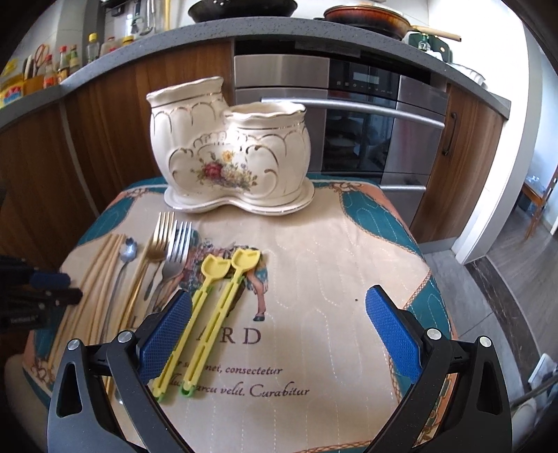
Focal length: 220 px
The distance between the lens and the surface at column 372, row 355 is 0.121 meters.
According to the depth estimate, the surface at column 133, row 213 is 0.248 meters from the camera.
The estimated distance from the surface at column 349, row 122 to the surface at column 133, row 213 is 0.477 meters.
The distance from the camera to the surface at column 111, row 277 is 0.170 meters.
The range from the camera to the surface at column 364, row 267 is 0.184 meters.
